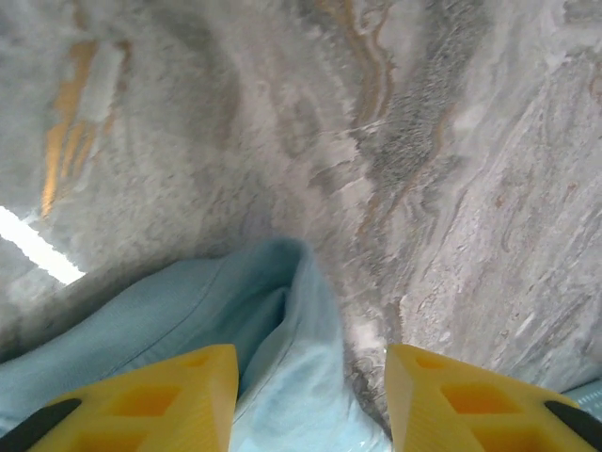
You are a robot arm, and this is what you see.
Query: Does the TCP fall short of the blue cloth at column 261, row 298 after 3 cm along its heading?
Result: yes
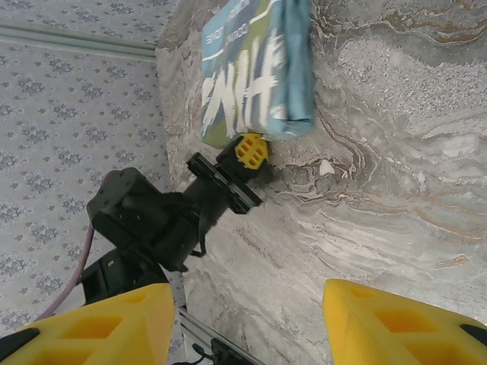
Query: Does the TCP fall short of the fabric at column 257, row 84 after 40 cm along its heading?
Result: no
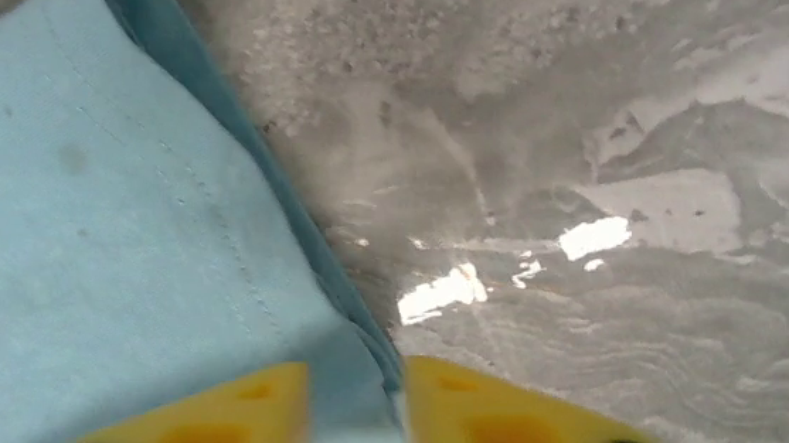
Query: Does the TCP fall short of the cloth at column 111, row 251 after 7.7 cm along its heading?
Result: no
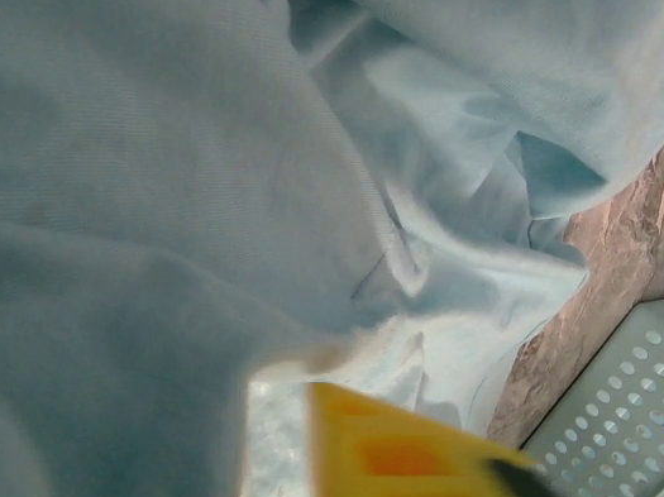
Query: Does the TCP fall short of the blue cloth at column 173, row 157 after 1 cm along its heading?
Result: yes
